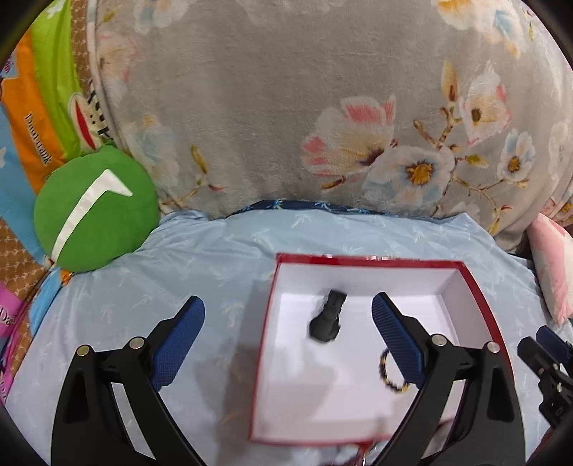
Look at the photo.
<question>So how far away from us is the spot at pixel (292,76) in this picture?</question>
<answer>approximately 29.4 centimetres</answer>
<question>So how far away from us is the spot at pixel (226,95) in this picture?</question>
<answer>approximately 32.6 centimetres</answer>
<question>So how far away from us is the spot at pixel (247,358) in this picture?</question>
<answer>approximately 26.6 centimetres</answer>
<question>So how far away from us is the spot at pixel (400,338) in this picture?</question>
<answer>approximately 7.7 centimetres</answer>
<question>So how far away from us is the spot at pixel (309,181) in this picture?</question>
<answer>approximately 45.6 centimetres</answer>
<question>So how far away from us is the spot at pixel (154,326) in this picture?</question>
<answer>approximately 28.8 centimetres</answer>
